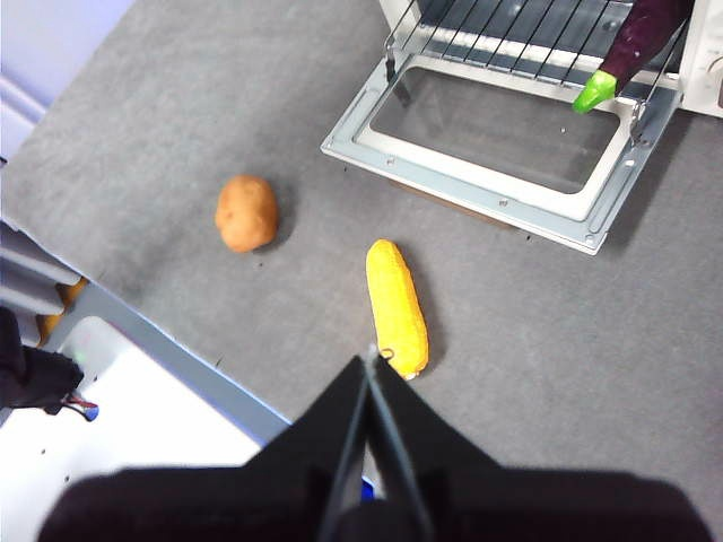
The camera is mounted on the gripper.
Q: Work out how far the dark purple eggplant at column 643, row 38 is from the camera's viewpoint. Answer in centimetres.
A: 38.2
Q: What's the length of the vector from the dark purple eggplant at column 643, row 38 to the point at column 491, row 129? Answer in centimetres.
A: 16.8
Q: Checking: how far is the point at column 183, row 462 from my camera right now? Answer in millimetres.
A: 495
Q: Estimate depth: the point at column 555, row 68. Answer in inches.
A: 18.8
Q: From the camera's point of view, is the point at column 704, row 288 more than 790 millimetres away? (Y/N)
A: N
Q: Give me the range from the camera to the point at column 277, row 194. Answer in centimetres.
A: 59.0
